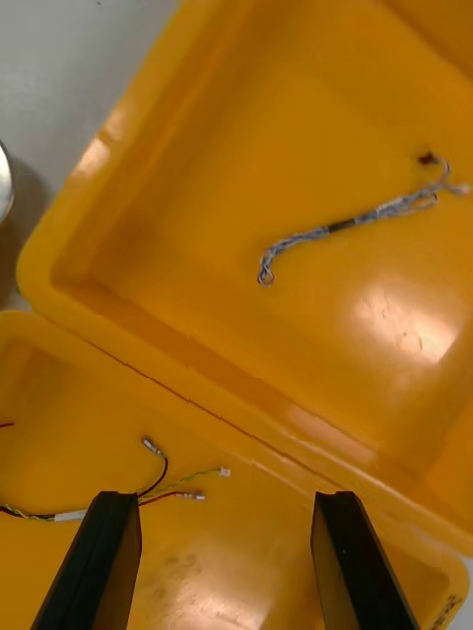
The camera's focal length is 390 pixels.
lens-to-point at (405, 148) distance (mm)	277
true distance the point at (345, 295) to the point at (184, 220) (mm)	127
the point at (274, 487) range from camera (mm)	296
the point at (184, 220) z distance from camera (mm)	264
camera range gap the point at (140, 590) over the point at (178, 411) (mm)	78
